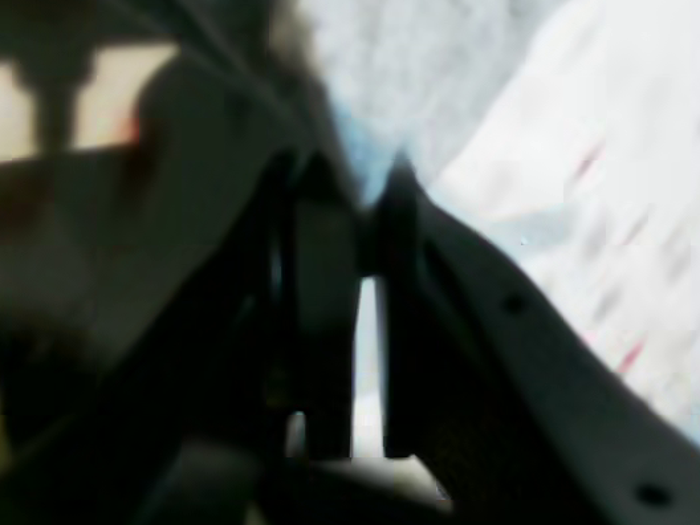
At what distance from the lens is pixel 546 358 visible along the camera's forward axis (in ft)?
0.236

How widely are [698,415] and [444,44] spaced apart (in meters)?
0.197

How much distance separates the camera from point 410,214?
0.312ft

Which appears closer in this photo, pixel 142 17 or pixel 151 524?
pixel 151 524

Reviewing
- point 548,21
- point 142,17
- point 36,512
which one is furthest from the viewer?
point 548,21

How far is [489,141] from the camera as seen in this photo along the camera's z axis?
0.150m

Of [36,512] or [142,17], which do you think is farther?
[142,17]

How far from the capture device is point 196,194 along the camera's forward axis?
123mm

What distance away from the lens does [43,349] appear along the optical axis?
12.1 centimetres

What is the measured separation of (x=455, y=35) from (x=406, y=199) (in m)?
0.035

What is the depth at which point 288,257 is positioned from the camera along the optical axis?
0.092 meters

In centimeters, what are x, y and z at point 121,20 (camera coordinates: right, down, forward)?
(-3.2, -3.4, 10.0)

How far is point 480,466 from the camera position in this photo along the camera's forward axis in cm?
7.8

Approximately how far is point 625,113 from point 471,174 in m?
0.046

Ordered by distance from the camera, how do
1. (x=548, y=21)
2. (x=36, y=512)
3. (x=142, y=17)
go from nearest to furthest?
1. (x=36, y=512)
2. (x=142, y=17)
3. (x=548, y=21)

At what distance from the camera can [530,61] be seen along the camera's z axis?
0.480 ft

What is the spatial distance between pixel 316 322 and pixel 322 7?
0.044 meters

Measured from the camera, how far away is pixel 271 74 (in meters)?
0.101

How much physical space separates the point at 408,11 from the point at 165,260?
58 millimetres

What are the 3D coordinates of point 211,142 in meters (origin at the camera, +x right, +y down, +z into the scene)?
(-0.023, -0.020, 0.119)

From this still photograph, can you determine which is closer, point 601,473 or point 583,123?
point 601,473

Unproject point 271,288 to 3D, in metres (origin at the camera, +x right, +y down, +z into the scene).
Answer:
(-0.010, 0.003, 0.090)
